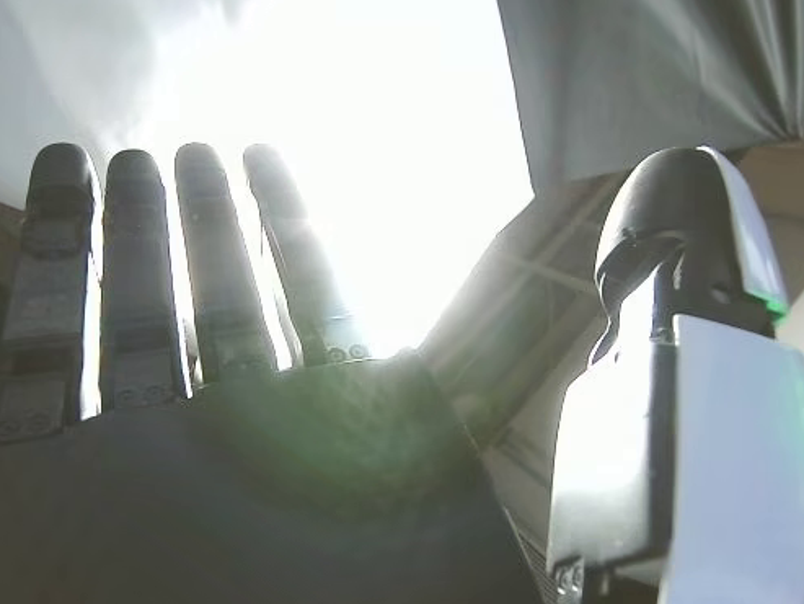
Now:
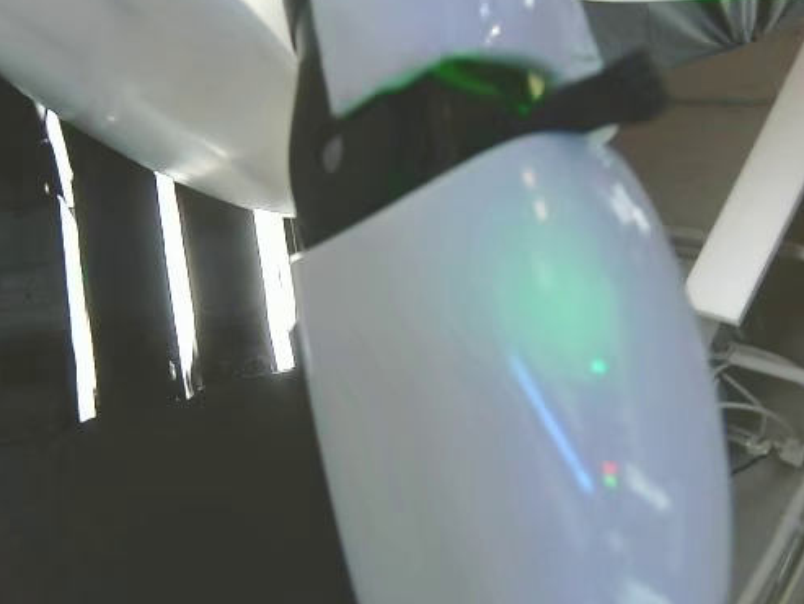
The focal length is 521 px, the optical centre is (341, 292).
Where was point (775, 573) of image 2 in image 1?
out of view
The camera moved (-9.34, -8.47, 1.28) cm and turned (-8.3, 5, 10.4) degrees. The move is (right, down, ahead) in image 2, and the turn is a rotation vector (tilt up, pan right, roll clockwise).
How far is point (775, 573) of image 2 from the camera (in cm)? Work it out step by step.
In image 1: out of view, so can't triangulate
Depth by eye ~ 135.7 cm
